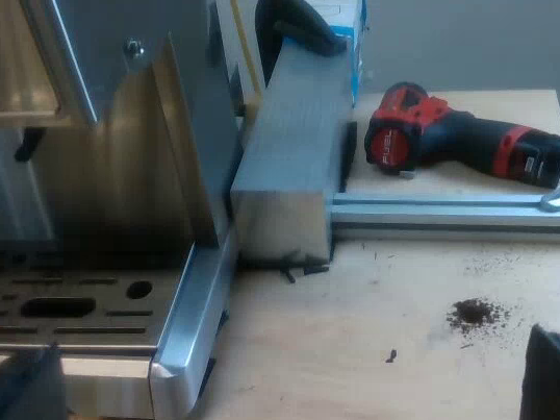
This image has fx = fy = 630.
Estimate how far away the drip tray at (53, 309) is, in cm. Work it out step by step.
Real size ~ 12.3 cm
Edges: (93, 256), (93, 415)
Apparent size = 415 - 256 = 159 px
Distance from the camera = focal length * real size / apparent size = 630 * 12.3 / 159 = 48.7 cm
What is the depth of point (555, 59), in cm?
100.5
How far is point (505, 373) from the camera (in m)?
0.459
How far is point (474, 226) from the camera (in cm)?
56.6
